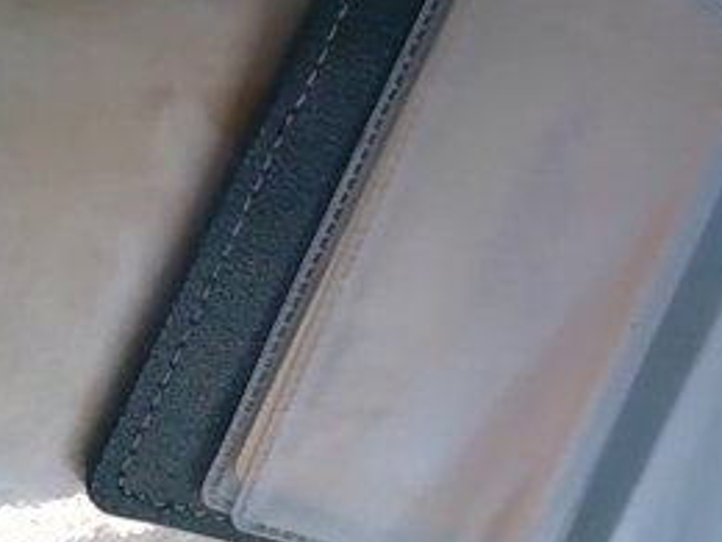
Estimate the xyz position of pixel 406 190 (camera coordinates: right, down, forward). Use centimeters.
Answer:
(0.6, -1.1, 14.3)

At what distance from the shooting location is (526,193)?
0.153 m

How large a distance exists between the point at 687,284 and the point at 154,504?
89 millimetres

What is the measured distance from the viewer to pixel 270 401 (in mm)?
143

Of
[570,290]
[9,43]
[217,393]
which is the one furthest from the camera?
[570,290]

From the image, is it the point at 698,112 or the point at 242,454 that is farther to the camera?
the point at 698,112

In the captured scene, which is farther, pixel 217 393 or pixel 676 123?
pixel 676 123

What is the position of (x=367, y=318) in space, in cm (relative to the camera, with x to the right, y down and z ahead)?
(0.1, 0.6, 14.6)

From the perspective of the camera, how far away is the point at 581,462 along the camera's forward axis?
0.174 m

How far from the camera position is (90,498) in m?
0.139

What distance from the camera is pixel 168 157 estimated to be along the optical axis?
0.135 metres

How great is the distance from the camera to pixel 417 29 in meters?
0.138

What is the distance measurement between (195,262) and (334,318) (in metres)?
0.020

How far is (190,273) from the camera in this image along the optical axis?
0.446 ft

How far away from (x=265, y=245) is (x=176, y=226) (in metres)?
0.011

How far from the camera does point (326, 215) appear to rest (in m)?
0.140

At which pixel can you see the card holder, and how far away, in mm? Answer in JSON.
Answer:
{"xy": [553, 248], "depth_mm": 158}
